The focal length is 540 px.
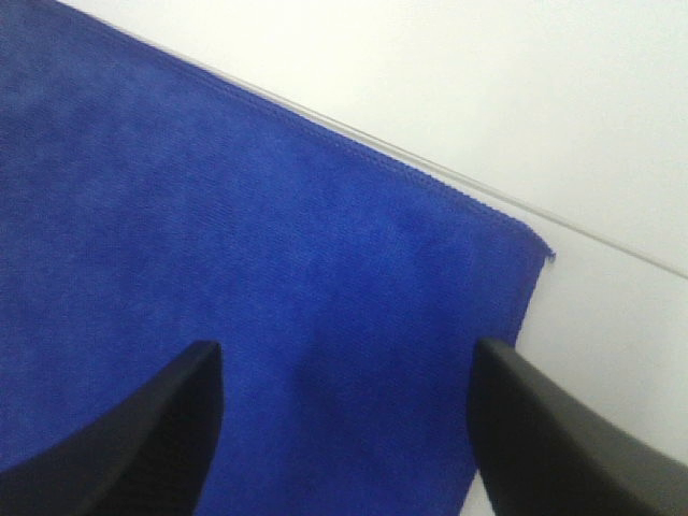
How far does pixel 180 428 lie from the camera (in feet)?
0.301

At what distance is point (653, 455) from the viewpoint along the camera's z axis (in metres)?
0.075

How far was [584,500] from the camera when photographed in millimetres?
70

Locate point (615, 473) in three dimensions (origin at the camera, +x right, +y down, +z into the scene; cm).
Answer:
(3.5, 3.0, 6.9)

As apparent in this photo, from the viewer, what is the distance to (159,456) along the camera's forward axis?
8.3 centimetres

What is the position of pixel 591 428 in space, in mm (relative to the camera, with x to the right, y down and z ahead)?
(37, 29, 82)

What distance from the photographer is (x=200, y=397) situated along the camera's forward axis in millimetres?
102

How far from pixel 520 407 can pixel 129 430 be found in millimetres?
63

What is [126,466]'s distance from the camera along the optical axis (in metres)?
0.071

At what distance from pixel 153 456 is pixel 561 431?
0.061 metres

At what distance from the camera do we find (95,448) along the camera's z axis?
0.075 m

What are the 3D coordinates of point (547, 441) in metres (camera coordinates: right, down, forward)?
(0.031, 0.031, 0.082)

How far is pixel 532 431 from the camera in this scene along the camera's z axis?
8.8 centimetres

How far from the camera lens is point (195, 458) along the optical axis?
0.101 metres
